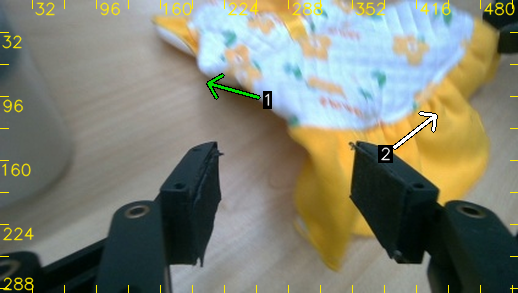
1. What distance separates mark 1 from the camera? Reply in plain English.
Somewhere near 22.5cm.
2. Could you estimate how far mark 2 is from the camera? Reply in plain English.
19.6cm or so.
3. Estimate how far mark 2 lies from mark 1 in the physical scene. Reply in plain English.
~17.9cm
